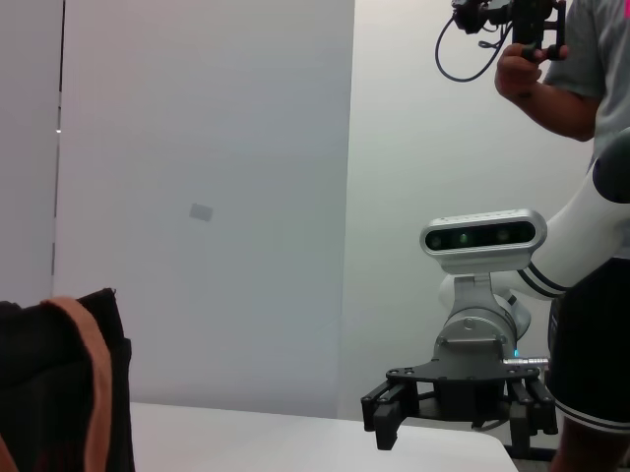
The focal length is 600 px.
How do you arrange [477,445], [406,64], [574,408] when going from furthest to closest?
[406,64] > [574,408] > [477,445]

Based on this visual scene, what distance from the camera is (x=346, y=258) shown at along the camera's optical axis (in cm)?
201.6

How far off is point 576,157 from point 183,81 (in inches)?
61.75

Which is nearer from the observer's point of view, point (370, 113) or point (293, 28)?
point (293, 28)

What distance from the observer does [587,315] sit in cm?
104.9

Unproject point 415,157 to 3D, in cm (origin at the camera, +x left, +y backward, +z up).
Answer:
(-35.4, -197.7, 26.6)

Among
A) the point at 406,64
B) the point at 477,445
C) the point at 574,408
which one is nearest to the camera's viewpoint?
the point at 477,445

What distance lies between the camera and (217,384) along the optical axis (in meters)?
0.80

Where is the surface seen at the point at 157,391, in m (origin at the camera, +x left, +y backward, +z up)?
(0.200, -0.799, -0.204)

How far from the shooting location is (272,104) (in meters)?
0.78

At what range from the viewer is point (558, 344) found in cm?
108.2

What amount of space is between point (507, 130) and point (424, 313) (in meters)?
0.66

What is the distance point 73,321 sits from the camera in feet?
1.06

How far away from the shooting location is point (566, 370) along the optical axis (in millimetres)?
1072

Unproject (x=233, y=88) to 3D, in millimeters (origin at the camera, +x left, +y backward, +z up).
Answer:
(97, -784, 195)

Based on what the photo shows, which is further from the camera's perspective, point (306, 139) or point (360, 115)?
point (360, 115)

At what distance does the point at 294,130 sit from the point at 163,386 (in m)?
0.38

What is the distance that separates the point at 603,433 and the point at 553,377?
123 millimetres

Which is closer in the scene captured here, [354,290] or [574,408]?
[574,408]

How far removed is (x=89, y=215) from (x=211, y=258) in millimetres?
169

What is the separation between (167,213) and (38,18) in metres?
0.28

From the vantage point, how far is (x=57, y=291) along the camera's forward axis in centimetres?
79.7

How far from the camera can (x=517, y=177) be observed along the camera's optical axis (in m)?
1.97
